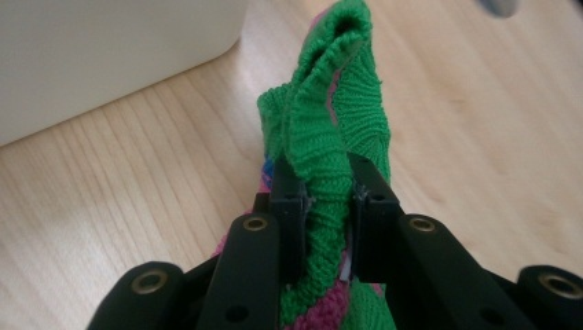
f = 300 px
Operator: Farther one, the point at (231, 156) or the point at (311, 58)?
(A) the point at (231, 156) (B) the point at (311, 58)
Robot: A
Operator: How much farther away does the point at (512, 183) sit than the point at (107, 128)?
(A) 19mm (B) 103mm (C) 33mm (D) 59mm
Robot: D
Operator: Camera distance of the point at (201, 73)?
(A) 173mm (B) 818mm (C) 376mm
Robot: A
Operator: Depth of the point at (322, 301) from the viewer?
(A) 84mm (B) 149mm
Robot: A
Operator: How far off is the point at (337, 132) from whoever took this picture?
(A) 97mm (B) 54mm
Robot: A
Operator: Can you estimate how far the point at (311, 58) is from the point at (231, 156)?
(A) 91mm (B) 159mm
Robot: A
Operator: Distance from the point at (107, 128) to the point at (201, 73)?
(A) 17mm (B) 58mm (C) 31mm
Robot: B
